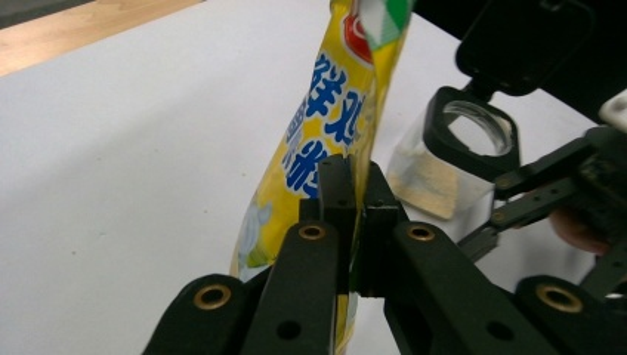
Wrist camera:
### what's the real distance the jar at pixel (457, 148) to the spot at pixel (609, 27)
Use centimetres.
Just about 90.9 centimetres.

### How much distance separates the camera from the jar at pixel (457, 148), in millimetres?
Depth: 225 millimetres.

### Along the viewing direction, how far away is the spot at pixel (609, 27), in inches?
Approximately 30.9 inches.

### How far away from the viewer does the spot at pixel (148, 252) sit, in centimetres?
I'd estimate 21.3 centimetres.

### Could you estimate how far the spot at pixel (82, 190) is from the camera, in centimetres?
I'd estimate 22.3 centimetres.

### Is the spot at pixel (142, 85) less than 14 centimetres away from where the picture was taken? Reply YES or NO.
NO

